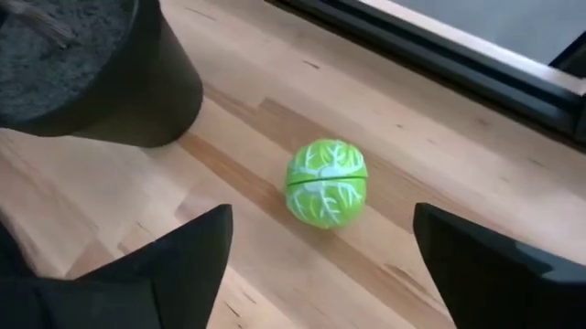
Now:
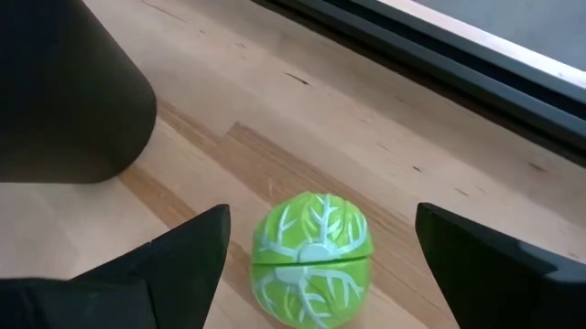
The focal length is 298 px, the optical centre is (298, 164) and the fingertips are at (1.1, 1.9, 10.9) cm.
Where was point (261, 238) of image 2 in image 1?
[293, 166]
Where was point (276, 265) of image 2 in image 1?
[304, 182]
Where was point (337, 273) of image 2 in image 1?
[344, 184]
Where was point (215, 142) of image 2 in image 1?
[250, 112]
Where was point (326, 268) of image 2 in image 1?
[337, 181]
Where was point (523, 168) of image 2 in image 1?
[473, 123]
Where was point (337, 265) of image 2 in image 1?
[344, 180]
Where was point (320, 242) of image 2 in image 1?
[332, 165]
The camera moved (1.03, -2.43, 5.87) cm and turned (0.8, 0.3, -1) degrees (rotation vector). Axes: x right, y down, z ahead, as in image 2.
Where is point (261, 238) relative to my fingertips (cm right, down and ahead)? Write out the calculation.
Same point in image 1: (293, 166)
Lens distortion: small
Without the rotation = (293, 166) rotated by (-0.8, -0.3, 1) degrees = (291, 170)
Shift in y = 170 − 238 = -68 px
Pixels from centre = 170 − 164 = 6 px
Depth = (focal length × move down − pixels from centre × move ahead) ÷ shift = (298 × (-2.43) − 6 × 5.87) ÷ (-68) = (-724.14 − 35.22) ÷ (-68) = -759.36 ÷ (-68) = 11.2 cm
Right of the camera = (x − centre x) × depth ÷ focal length = (261 − 298) × 11.2 ÷ 298 = -1.4 cm
Down from the camera = (y − centre y) × depth ÷ focal length = (238 − 164) × 11.2 ÷ 298 = 2.8 cm
From the fingertips = (right, down, depth) − fingertips = (-1.4, 2.8, 11.2) − (1.1, 1.9, 10.9) = (-2.5, 0.9, 0.3) cm
If I closed now, would that point be between the fingertips? maybe
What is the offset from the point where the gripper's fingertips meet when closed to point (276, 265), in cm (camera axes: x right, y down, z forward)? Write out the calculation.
Same point in image 1: (304, 182)
Lens distortion: small
Without the rotation = (304, 182) rotated by (-0.8, -0.3, 1) degrees = (302, 186)
Shift in y = 186 − 265 = -79 px
Pixels from centre = 186 − 164 = 22 px
Depth = (focal length × move down − pixels from centre × move ahead) ÷ shift = (298 × (-2.43) − 22 × 5.87) ÷ (-79) = (-724.14 − 129.14) ÷ (-79) = -853.28 ÷ (-79) = 10.8 cm
Right of the camera = (x − centre x) × depth ÷ focal length = (276 − 298) × 10.8 ÷ 298 = -0.8 cm
Down from the camera = (y − centre y) × depth ÷ focal length = (265 − 164) × 10.8 ÷ 298 = 3.7 cm
From the fingertips = (right, down, depth) − fingertips = (-0.8, 3.7, 10.8) − (1.1, 1.9, 10.9) = (-1.9, 1.8, -0.1) cm
If I closed now, would that point be between the fingertips? maybe
